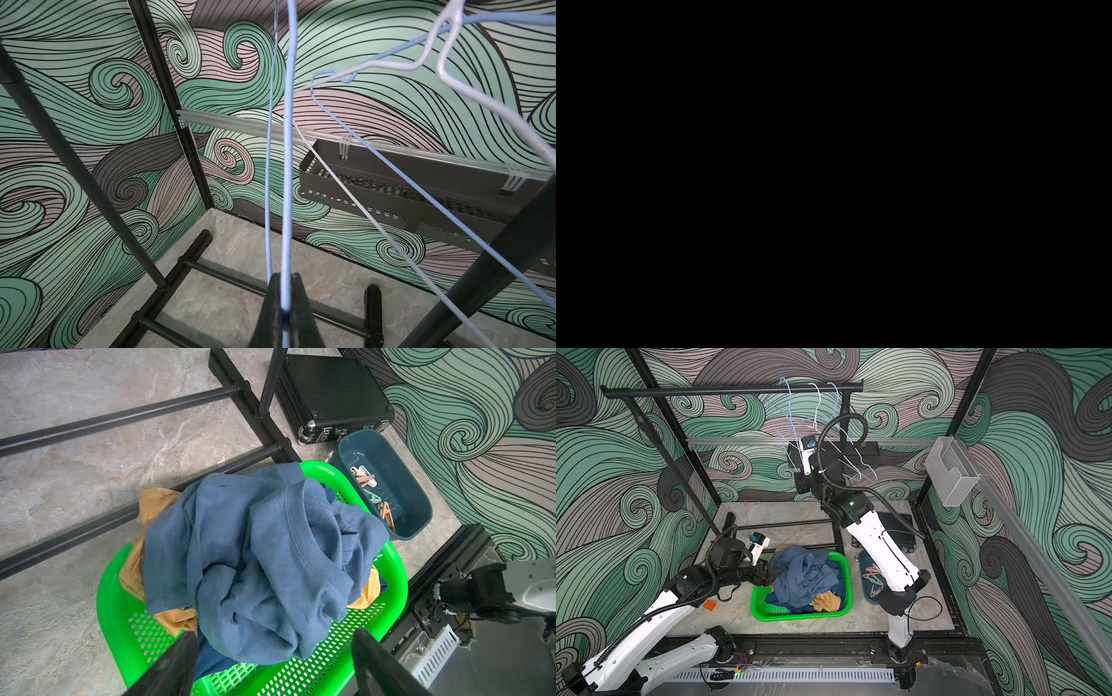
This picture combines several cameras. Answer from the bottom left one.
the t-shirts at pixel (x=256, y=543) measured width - 20.7 cm
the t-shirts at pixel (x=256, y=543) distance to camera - 19.2 cm
